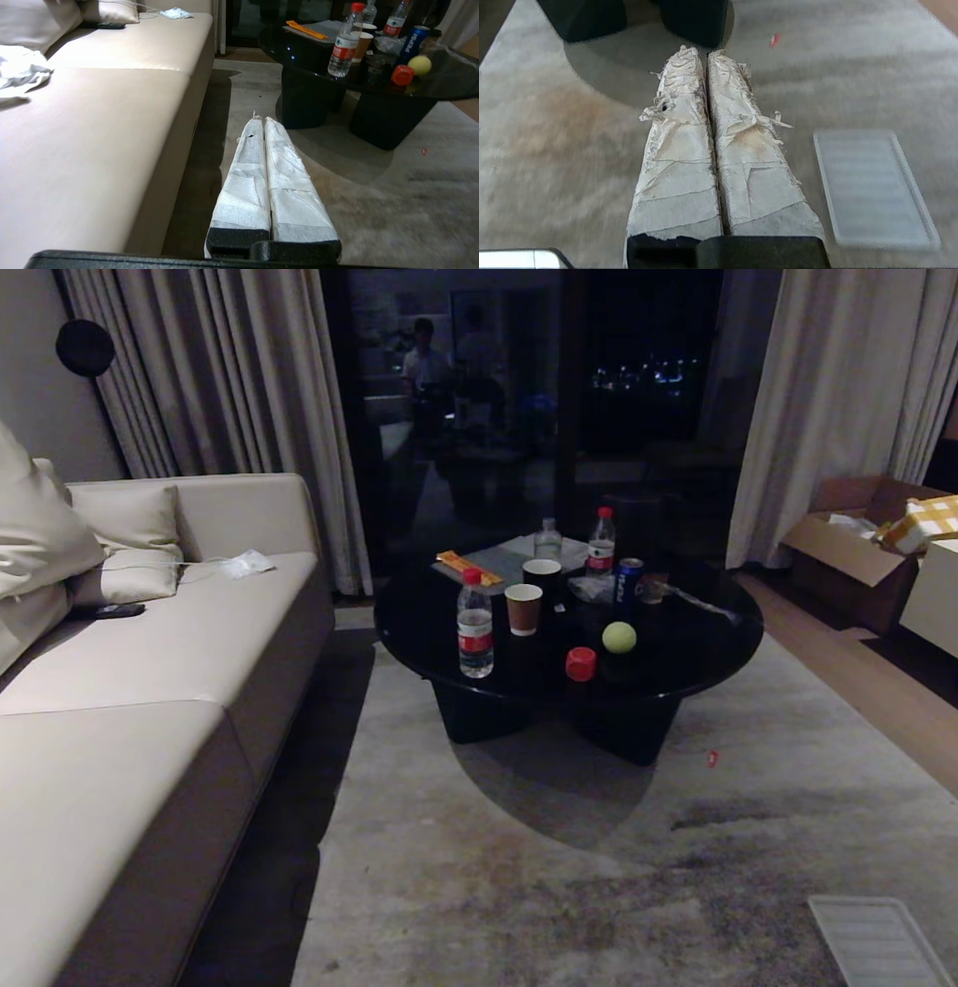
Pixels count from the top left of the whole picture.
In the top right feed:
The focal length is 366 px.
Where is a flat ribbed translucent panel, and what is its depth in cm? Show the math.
Pixel: (875, 188)
Edge pixels: (826, 202), (916, 181)
Apparent size = √((916 - 826)² + (202 - 181)²) = 92 px
True size ≈ 19.6 cm
Distance from the camera = focal length · true size / apparent size = 366 · 19.6 / 92 = 78.0 cm
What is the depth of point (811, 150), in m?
0.85
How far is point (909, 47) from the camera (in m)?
1.07
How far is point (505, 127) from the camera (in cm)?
104.1
